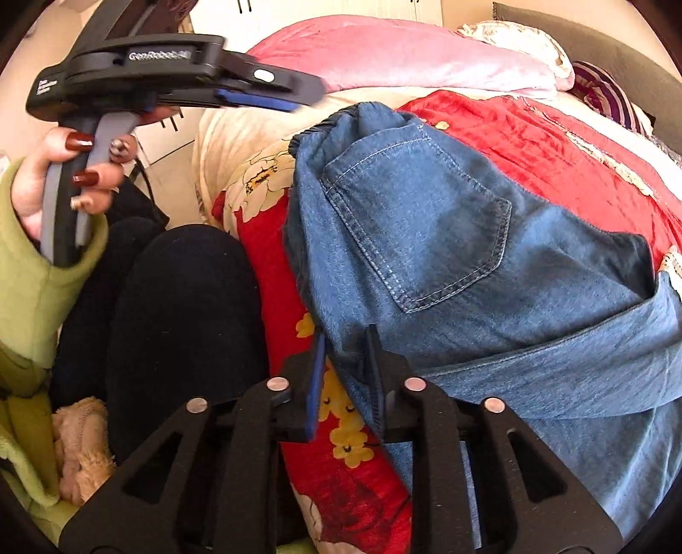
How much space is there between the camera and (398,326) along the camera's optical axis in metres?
0.12

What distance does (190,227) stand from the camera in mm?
199

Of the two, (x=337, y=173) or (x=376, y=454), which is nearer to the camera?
(x=376, y=454)

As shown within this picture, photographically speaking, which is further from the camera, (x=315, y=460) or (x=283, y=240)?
(x=283, y=240)

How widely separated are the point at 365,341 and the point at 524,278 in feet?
0.29

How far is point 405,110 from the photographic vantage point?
0.33 metres

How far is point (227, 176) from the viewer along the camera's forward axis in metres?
0.33

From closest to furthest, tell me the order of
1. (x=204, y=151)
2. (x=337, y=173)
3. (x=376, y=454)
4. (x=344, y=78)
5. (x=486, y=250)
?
1. (x=376, y=454)
2. (x=486, y=250)
3. (x=337, y=173)
4. (x=204, y=151)
5. (x=344, y=78)

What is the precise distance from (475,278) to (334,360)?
0.08m

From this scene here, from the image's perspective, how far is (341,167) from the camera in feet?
0.51

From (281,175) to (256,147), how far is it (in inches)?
5.25

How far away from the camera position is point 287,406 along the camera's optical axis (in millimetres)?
70

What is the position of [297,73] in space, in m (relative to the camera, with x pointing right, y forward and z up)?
(-0.022, 0.108, 0.104)

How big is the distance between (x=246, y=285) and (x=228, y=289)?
1.6cm

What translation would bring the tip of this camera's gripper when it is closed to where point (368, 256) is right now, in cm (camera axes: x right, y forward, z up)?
(1.4, 1.1, 4.5)

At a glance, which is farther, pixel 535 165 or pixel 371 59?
pixel 371 59

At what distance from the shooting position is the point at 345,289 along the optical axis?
134 mm

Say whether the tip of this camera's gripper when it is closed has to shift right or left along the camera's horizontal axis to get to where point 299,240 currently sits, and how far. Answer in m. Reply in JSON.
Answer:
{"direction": "left", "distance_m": 0.025}

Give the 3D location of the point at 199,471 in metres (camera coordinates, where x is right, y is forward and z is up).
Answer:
(-0.035, 0.044, -0.049)

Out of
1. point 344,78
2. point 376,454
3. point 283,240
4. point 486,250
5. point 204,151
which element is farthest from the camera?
point 344,78

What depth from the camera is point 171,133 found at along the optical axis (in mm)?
1904

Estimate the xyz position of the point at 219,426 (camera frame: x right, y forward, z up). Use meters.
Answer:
(-0.036, 0.062, -0.045)

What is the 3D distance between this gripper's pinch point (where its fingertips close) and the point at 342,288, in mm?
29

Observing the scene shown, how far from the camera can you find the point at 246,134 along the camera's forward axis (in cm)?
37.5

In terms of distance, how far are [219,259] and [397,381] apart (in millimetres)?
160

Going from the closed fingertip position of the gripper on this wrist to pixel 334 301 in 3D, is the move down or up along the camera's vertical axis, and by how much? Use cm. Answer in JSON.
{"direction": "up", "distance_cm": 2.2}

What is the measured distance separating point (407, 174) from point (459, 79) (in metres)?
0.62
